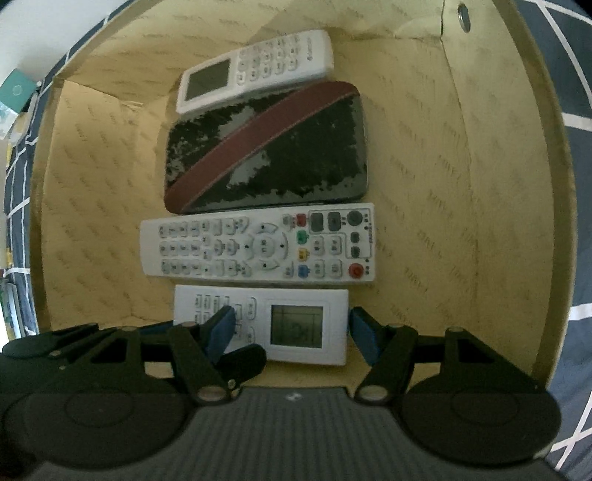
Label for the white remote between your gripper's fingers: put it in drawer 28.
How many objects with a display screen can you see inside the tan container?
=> There are two.
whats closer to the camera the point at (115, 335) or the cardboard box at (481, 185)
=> The point at (115, 335)
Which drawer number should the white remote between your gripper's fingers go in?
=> Drawer 28
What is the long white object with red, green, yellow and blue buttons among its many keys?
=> It is a remote control.
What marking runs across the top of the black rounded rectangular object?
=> A diagonal brown stripe
